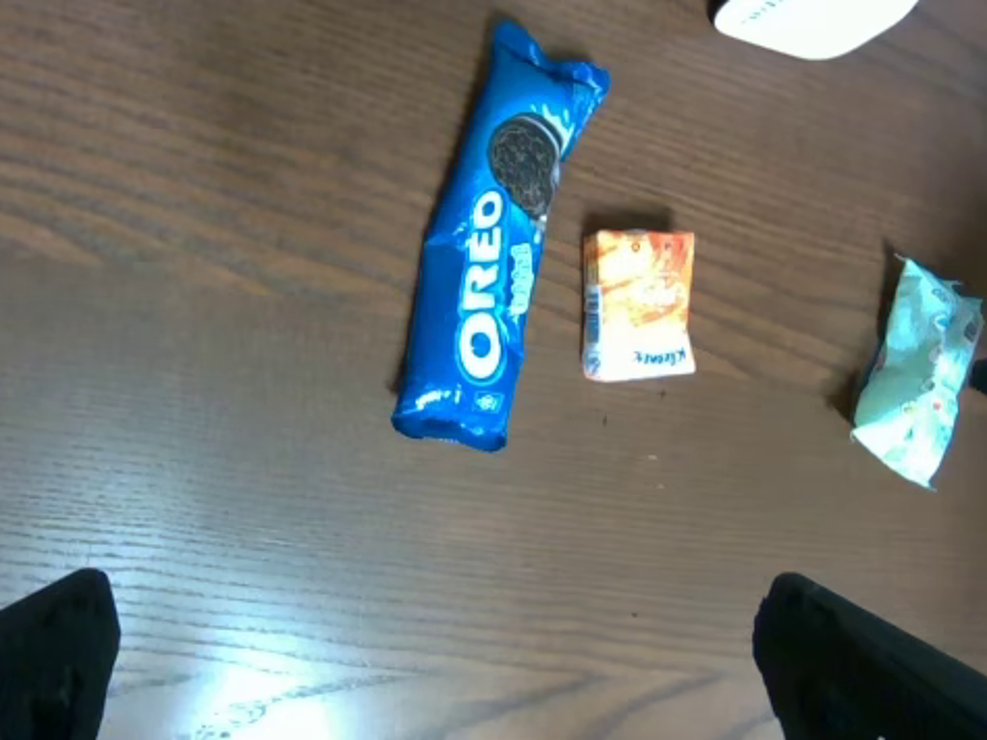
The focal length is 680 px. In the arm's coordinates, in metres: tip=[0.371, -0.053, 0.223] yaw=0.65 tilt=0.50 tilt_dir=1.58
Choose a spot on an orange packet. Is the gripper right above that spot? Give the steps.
Orange packet: pixel (638, 262)
Where the gripper would land: (277, 414)
Offset right in the image: about 0.170 m
Offset up in the image: about 0.073 m
Image right, in the arm's axes = (cos(yaw), sin(yaw)) = (cos(0.65), sin(0.65)) = (0.796, 0.605)
Image up, in the arm's axes = (-sin(yaw), cos(yaw)) = (-0.605, 0.796)
Move = offset right * image right + offset up * image up = 0.170 * (0.796, 0.605) + 0.073 * (-0.605, 0.796) = (0.091, 0.161) m
Goal = tip + move = (0.371, -0.053) + (0.091, 0.161) = (0.462, 0.108) m
Distance to move = sqrt(0.091^2 + 0.161^2) = 0.185 m
Lined up (within 0.02 m)? 0.185 >= 0.02, so no
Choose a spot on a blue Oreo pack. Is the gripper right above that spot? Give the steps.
Blue Oreo pack: pixel (541, 98)
Where the gripper would land: (277, 414)
Offset right in the image: about 0.116 m
Offset up in the image: about 0.146 m
Image right, in the arm's axes = (cos(yaw), sin(yaw)) = (cos(0.65), sin(0.65)) = (0.796, 0.605)
Image up, in the arm's axes = (-sin(yaw), cos(yaw)) = (-0.605, 0.796)
Move = offset right * image right + offset up * image up = 0.116 * (0.796, 0.605) + 0.146 * (-0.605, 0.796) = (0.004, 0.186) m
Goal = tip + move = (0.371, -0.053) + (0.004, 0.186) = (0.375, 0.133) m
Distance to move = sqrt(0.004^2 + 0.186^2) = 0.186 m
Lined up (within 0.02 m)? 0.186 >= 0.02, so no
